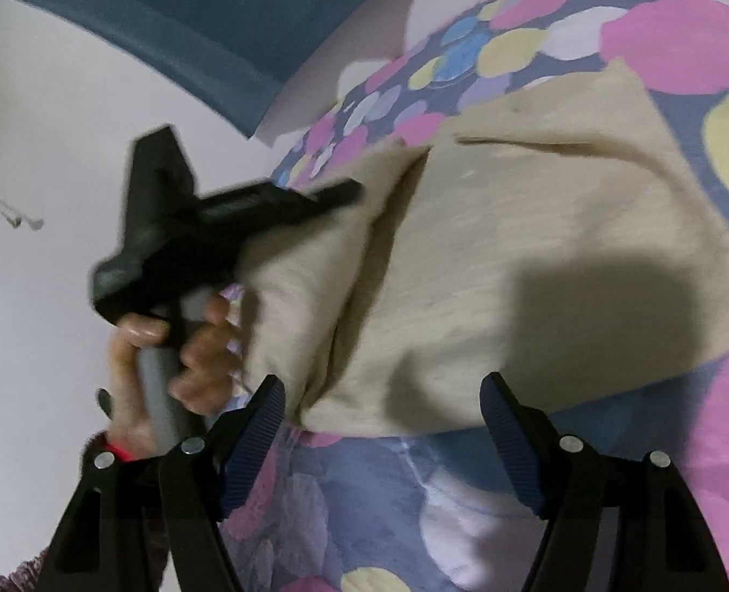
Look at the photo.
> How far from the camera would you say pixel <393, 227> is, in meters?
The camera sees pixel <393, 227> at a depth of 0.273 meters.
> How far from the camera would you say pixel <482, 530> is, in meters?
The camera sees pixel <482, 530> at a depth of 0.112 meters.
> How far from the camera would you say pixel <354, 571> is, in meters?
The camera sees pixel <354, 571> at a depth of 0.146 meters.
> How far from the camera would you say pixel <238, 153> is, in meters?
The camera sees pixel <238, 153> at a depth of 0.890 meters.
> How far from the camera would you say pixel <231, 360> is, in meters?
The camera sees pixel <231, 360> at a depth of 0.180 meters.
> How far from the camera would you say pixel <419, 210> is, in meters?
The camera sees pixel <419, 210> at a depth of 0.262 meters.
